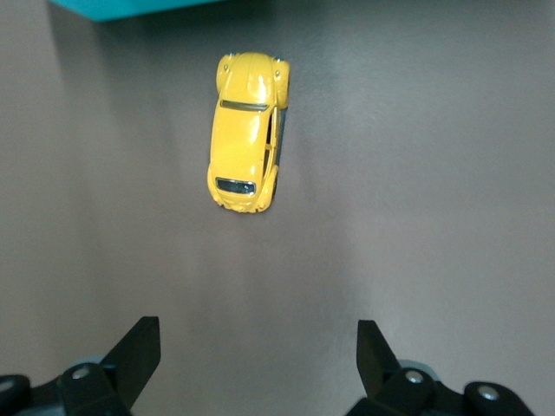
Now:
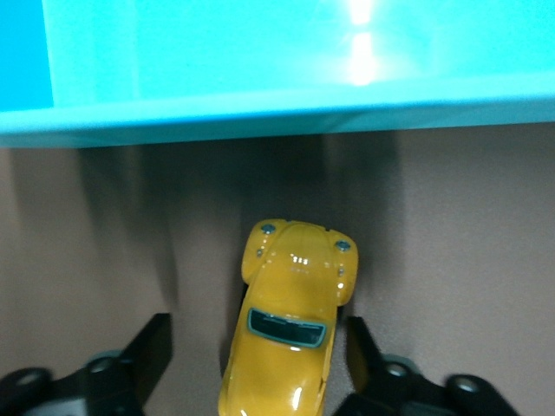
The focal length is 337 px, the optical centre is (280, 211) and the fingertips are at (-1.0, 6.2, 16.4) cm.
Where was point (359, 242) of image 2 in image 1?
[297, 61]
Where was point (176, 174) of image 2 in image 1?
[169, 38]
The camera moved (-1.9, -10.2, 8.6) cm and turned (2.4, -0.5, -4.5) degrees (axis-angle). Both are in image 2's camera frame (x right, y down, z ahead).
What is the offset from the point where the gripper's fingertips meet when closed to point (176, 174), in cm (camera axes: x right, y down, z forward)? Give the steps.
Same point in image 1: (169, 38)
Lens distortion: small
With the camera's turn undone = (169, 38) rotated by (-2.4, 0.5, 4.5) degrees = (188, 48)
Disparity in y = 48 - 174 = -126 px
Pixels from centre = 48 - 211 = -163 px
Depth = (focal length * move down - pixels from centre * move ahead) / disparity = (337 * (-10.2) - (-163) * 8.6) / (-126) = (-3437.4 - (-1401.8)) / (-126) = -2035.6 / (-126) = 16.2 cm
Right of the camera = (x - centre x) * depth / focal length = (176 - 280) * 16.2 / 337 = -5.0 cm
Down from the camera = (y - centre y) * depth / focal length = (174 - 211) * 16.2 / 337 = -1.8 cm
From the fingertips = (right, down, depth) - fingertips = (-5.0, -1.8, 16.2) - (-1.0, 6.2, 16.4) = (-4.0, -8.0, -0.2) cm
Between the fingers? no
